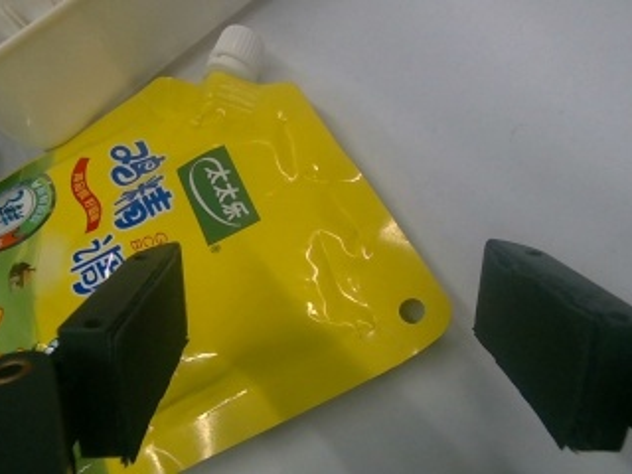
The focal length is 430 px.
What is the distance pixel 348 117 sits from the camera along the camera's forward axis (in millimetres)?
162

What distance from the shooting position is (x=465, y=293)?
12.3 cm

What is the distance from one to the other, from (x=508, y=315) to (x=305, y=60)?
5.44 inches

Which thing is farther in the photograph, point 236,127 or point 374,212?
point 236,127

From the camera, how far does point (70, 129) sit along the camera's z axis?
17.8 centimetres

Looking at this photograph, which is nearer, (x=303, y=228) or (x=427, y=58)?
(x=303, y=228)

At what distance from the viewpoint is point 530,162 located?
13.6cm

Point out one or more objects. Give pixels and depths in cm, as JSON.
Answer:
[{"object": "pouch", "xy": [273, 198], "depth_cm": 13.8}, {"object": "white cap", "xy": [230, 44], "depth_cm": 16.4}]

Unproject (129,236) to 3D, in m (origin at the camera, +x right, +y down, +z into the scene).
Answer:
(-0.063, 0.000, 0.140)

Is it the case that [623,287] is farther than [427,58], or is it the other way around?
[427,58]

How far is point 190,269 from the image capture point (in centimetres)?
13.0

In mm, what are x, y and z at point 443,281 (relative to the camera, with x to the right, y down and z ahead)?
(37, 13, 126)

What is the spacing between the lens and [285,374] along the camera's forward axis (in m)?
0.111

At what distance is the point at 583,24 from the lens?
0.512 ft

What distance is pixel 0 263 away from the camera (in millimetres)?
143

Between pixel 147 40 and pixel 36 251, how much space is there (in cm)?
9.7

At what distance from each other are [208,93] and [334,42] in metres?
0.059

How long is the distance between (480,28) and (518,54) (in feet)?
0.064
